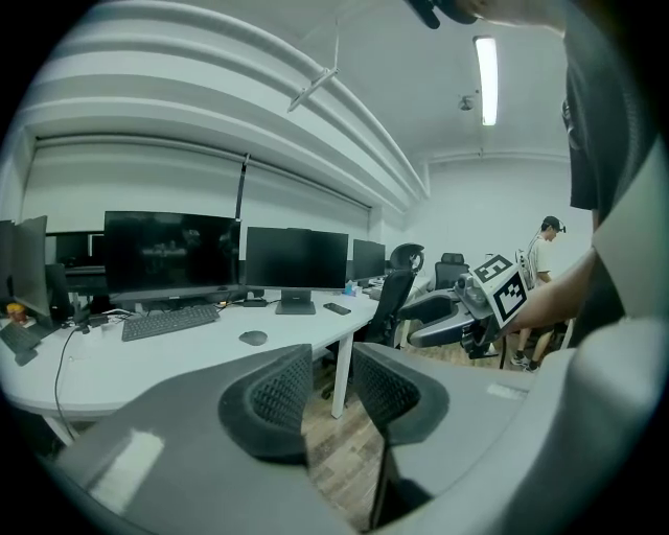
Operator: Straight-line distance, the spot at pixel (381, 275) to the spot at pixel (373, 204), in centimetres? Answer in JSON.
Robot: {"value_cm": 114.7}
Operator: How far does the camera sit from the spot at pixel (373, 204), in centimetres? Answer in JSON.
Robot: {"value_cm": 210.3}
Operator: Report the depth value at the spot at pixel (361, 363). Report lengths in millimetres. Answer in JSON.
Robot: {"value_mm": 96}
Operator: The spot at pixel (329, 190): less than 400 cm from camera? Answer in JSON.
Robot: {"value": true}
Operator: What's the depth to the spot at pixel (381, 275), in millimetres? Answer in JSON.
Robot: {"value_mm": 1492}
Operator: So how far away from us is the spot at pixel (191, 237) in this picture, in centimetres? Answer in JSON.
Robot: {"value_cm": 53.6}
